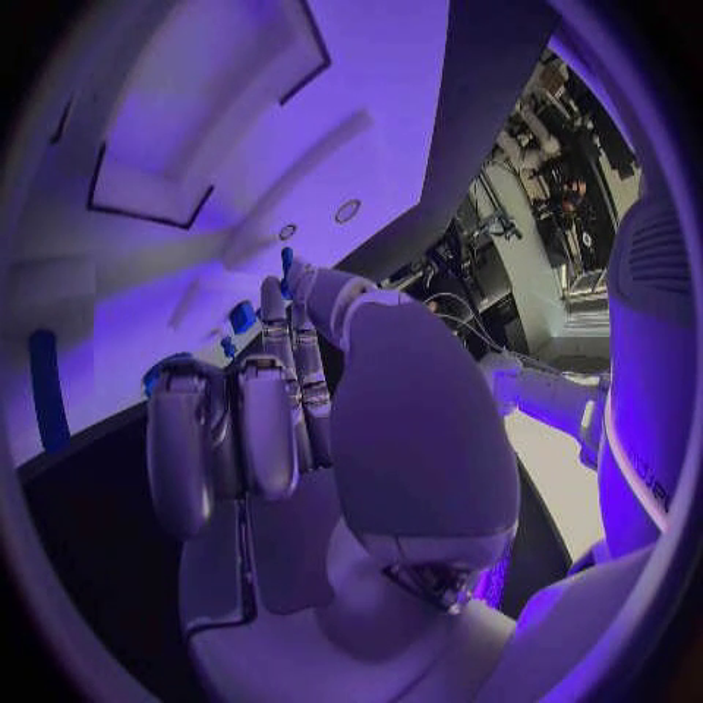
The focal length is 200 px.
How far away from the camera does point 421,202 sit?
225mm

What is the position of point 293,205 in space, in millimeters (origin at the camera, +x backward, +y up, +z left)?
(-104, 69, 32)

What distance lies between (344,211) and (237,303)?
4.54 inches

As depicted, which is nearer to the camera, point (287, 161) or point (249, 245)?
point (287, 161)

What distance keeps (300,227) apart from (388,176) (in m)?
0.08

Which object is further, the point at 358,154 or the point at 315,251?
the point at 315,251

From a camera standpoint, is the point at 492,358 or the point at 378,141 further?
the point at 492,358

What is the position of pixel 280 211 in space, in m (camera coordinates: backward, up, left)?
(-0.102, 0.065, 0.039)

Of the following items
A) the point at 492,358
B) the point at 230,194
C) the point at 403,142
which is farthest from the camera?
the point at 492,358

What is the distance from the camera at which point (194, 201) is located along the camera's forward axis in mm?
49

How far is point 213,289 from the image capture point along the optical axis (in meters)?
0.13

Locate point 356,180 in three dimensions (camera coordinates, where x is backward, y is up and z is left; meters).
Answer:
(-0.120, 0.095, -0.006)

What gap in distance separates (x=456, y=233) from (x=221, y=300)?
0.62 metres

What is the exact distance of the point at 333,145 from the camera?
8.3 centimetres

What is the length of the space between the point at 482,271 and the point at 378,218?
1407 mm

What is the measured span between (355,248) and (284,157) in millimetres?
173

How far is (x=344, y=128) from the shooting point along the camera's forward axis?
7.7 centimetres

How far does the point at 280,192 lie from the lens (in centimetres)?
9.1

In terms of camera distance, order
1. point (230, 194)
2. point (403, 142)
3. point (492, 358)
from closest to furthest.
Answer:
point (230, 194) → point (403, 142) → point (492, 358)

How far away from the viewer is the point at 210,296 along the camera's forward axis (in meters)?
0.13

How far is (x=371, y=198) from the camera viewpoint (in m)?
0.15

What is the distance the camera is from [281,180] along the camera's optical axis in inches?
3.34

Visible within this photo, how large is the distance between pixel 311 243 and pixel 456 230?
0.55 meters
